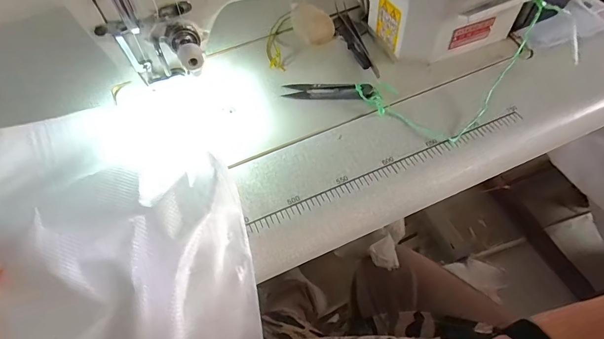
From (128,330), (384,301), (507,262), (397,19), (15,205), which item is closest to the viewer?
(128,330)

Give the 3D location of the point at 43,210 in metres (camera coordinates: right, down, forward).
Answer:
(-0.225, 0.036, 0.310)

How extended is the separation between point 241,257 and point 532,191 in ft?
3.31

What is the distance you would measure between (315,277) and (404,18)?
2.338ft

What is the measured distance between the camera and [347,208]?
32.5 cm

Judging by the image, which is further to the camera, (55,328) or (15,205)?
(15,205)

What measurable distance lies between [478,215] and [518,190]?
18.4 cm

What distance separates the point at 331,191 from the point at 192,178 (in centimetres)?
12.4

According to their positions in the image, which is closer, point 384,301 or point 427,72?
point 427,72

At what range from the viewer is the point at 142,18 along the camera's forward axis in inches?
10.28

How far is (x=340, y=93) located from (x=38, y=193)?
1.017ft

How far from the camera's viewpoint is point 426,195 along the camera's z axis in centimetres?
33.8

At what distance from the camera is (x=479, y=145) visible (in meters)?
0.35

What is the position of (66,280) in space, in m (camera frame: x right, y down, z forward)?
(-0.185, 0.087, 0.279)

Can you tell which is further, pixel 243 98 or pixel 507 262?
pixel 507 262

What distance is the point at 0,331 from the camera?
0.27 meters

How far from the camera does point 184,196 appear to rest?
0.938ft

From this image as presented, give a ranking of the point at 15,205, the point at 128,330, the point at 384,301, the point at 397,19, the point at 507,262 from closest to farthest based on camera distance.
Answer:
the point at 128,330 < the point at 15,205 < the point at 397,19 < the point at 384,301 < the point at 507,262

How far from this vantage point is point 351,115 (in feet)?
1.24

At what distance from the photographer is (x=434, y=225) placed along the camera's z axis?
0.92 meters

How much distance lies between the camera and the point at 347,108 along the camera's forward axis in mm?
382

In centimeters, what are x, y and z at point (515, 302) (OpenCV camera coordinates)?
(50.7, 31.6, 84.5)

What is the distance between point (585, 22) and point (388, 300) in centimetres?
42.2
